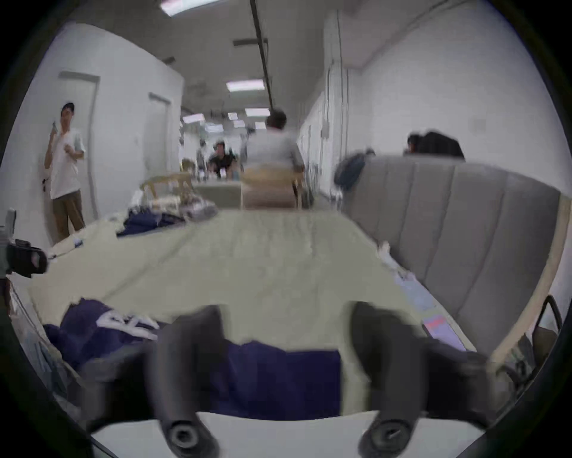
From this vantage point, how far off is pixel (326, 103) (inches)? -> 118.2
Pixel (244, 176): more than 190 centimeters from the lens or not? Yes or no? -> no
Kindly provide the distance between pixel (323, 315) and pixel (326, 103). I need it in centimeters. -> 407.5
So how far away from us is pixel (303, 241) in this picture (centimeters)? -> 67.9
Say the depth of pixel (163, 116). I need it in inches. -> 99.3
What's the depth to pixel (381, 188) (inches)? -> 22.6
